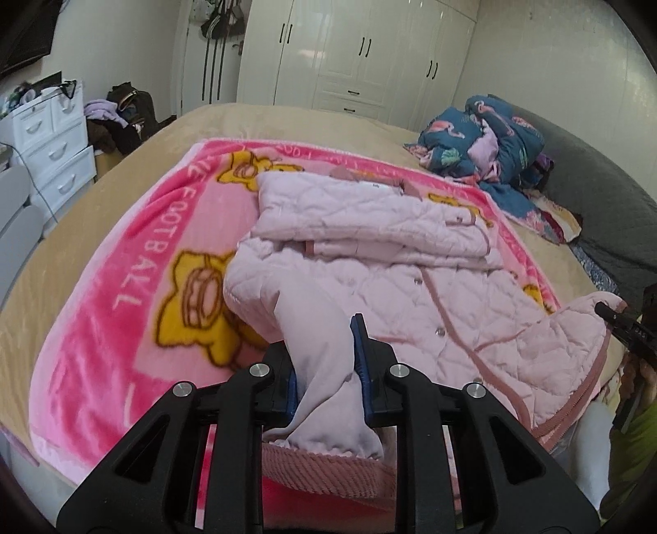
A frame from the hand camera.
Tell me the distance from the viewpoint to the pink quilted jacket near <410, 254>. 404 mm
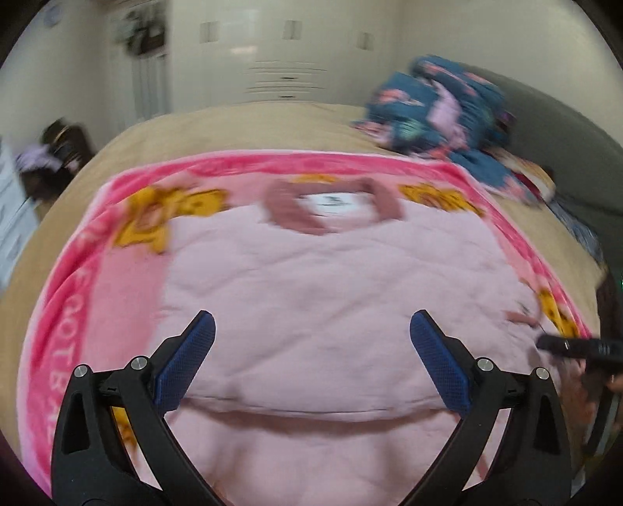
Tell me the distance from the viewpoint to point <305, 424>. 149 mm
